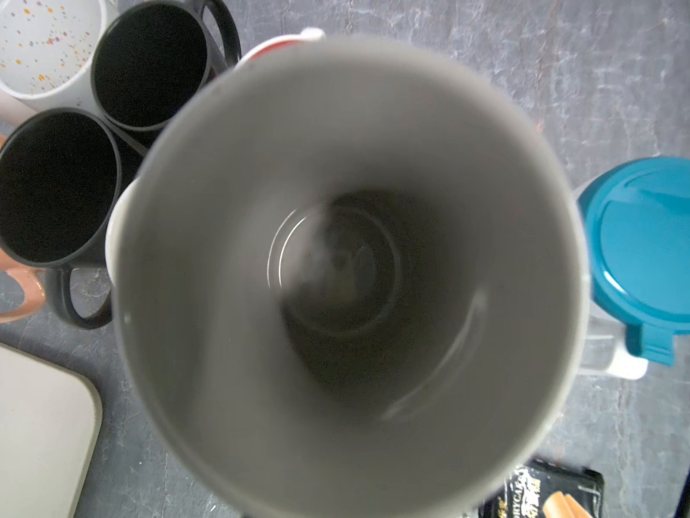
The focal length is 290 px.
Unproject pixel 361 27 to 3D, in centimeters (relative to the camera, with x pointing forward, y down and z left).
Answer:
(27.1, -19.8, -1.4)

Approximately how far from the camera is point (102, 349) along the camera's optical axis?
0.241 m

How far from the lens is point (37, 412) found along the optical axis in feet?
0.764

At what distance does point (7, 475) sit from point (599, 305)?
46.0 centimetres

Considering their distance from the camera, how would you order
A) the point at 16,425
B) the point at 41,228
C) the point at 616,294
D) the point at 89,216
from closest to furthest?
the point at 616,294 < the point at 41,228 < the point at 89,216 < the point at 16,425

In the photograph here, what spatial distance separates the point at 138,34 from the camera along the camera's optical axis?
0.182 meters

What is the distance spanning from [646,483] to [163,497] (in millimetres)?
358

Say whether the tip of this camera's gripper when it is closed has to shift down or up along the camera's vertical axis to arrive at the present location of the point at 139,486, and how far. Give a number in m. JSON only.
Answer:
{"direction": "down", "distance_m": 0.125}

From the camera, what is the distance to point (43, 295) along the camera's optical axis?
208 millimetres

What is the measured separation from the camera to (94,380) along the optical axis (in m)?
0.237

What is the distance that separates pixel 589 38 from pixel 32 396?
1.839 ft

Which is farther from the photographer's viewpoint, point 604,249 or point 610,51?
point 610,51

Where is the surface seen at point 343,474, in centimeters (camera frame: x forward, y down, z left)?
(6.6, 4.7, 0.0)

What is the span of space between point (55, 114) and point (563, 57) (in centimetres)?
37.5

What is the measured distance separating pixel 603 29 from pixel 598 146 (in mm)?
95

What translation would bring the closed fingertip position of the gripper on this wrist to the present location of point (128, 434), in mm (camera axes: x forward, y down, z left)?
(137, 88, 177)

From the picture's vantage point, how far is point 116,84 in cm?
18.0

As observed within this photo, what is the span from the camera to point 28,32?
0.194 metres

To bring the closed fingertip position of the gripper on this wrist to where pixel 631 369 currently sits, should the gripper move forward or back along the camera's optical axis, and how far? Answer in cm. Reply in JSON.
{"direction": "forward", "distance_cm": 7.0}

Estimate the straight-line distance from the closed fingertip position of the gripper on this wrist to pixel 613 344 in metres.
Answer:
0.169

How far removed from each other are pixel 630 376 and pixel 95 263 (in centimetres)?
30.3

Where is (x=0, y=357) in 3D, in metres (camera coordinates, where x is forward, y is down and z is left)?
(0.240, 0.085, 0.319)

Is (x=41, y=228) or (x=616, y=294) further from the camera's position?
(x=41, y=228)

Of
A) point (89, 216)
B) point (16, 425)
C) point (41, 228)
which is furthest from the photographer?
point (16, 425)

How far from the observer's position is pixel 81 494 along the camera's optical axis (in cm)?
22.4

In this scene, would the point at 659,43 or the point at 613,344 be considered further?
the point at 659,43

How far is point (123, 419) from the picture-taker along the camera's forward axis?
232 millimetres
